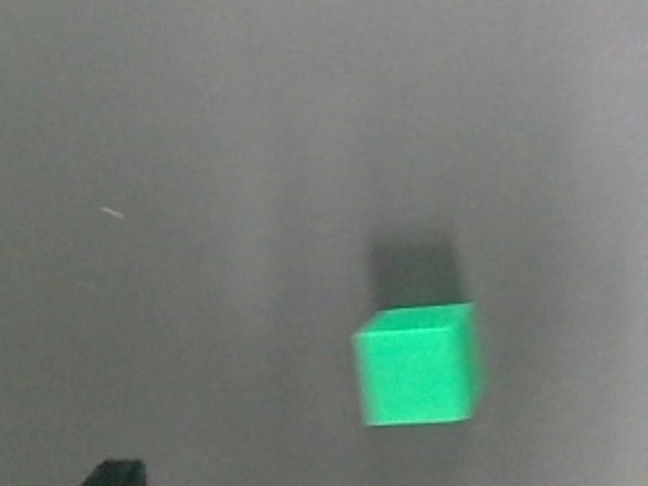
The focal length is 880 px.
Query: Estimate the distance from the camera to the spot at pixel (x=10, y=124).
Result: Roughly 0.397 m.
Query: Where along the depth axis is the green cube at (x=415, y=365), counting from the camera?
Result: Roughly 0.318 m.
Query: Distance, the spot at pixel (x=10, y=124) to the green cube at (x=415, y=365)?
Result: Roughly 0.208 m.
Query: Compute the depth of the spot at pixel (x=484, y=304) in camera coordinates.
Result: Roughly 0.341 m.
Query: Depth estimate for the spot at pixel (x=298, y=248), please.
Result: Roughly 0.363 m.
